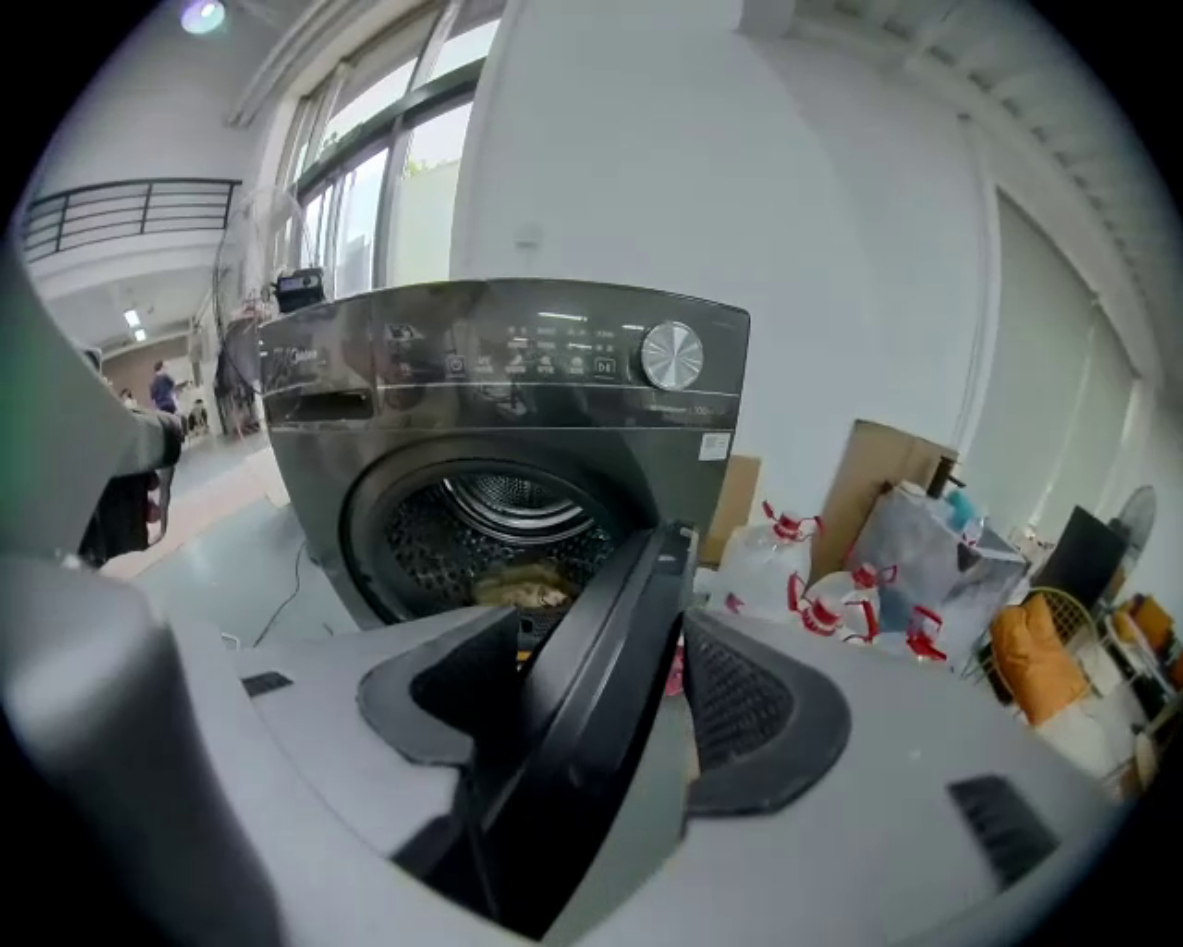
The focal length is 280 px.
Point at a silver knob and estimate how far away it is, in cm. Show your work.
Location: (671, 357)
Endpoints: (671, 320), (671, 391)
Size in pixels = 391 - 320 = 71 px
Actual size ≈ 6.9 cm
Distance from the camera = focal length * actual size / size in pixels = 280 * 6.9 / 71 = 27.2 cm
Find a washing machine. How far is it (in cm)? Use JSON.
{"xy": [498, 368], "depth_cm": 24.2}
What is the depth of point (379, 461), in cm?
26.1
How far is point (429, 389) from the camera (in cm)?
23.9
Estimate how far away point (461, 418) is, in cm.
25.5
